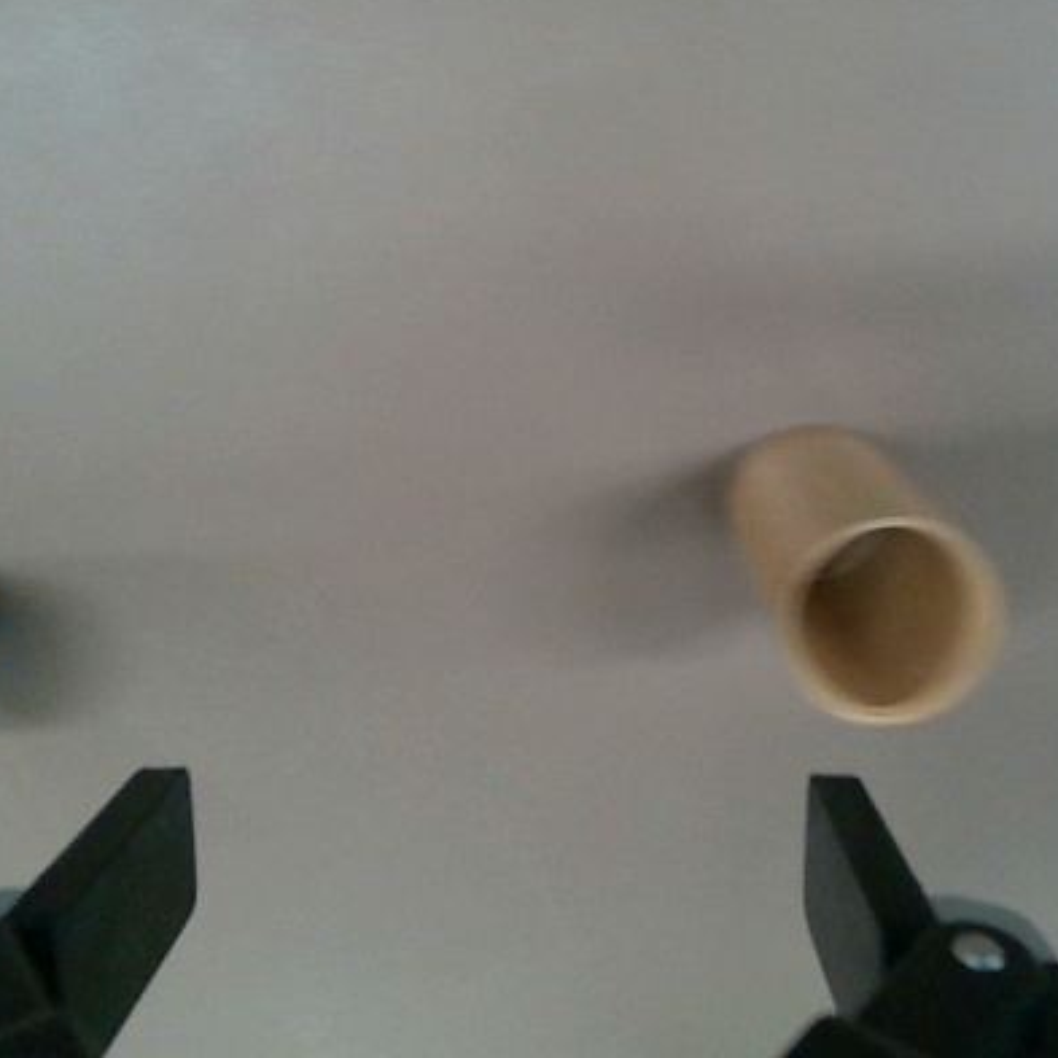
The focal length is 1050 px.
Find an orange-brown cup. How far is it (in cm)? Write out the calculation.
Pixel: (870, 577)
Edge pixels: (803, 427), (937, 712)
Apparent size = √((937 − 803)² + (712 − 427)²) = 315 px
Actual size ≈ 13.9 cm
Depth = focal length × actual size ÷ apparent size = 1050 × 13.9 ÷ 315 = 46.3 cm
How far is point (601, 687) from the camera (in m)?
0.52
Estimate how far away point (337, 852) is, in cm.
54.0
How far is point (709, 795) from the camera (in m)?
0.53
